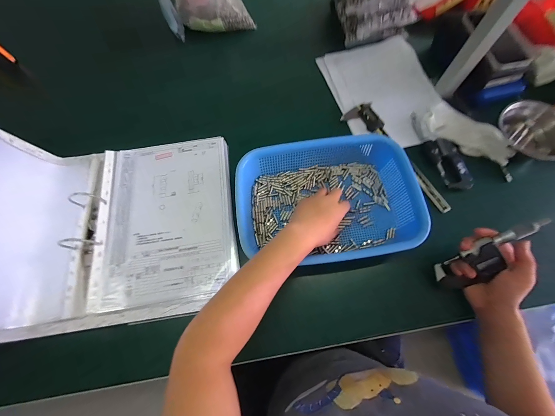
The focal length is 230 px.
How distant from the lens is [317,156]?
0.450 m

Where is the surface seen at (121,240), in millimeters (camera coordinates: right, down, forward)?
(-271, 57, 408)

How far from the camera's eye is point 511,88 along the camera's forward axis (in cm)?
47.6

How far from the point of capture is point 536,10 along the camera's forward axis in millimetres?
523

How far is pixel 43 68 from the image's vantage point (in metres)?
0.726

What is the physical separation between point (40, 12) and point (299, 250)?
3.412ft

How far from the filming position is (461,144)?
1.563ft

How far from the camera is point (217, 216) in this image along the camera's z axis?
42.5cm

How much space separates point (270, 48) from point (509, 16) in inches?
20.34

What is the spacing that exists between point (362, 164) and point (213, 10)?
1.677 ft

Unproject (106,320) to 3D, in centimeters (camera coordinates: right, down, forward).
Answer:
(-27.7, 18.3, 38.2)

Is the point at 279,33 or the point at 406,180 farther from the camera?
the point at 279,33

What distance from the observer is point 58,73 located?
2.487 feet

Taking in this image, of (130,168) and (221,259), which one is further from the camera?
(130,168)

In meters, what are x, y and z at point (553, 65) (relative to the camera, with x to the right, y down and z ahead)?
(0.570, -0.294, 0.484)

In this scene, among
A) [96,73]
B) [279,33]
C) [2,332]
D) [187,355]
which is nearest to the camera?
[187,355]

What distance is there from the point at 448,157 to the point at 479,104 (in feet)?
0.528

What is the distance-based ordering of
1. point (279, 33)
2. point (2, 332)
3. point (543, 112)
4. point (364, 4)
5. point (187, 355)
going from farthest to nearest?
1. point (279, 33)
2. point (364, 4)
3. point (543, 112)
4. point (2, 332)
5. point (187, 355)

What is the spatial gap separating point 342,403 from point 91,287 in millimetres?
389

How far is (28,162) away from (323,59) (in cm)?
63.8

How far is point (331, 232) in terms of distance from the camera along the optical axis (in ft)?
1.121

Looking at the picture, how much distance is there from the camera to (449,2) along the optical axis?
1.783 feet
